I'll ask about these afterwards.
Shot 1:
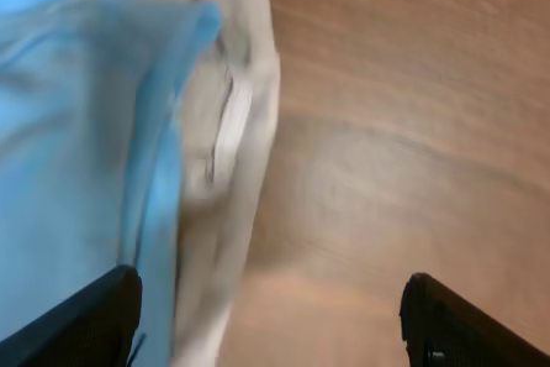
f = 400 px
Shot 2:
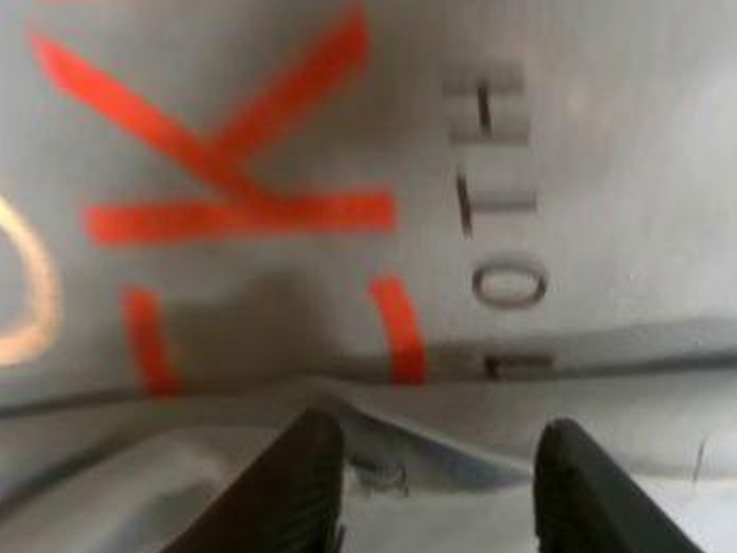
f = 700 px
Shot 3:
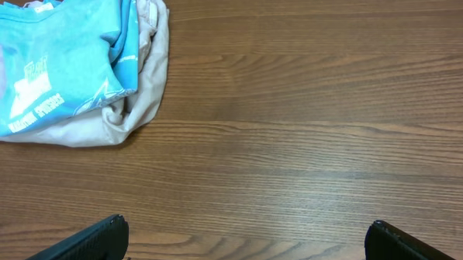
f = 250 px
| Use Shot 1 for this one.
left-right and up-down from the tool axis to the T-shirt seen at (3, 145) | Left 0.09 m / up 0.02 m. |
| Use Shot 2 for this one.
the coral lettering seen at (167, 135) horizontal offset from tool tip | Left 0.05 m. |
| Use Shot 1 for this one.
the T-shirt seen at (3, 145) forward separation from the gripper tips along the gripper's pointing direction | 0.04 m. |
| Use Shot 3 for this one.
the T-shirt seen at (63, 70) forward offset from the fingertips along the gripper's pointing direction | 0.24 m. |
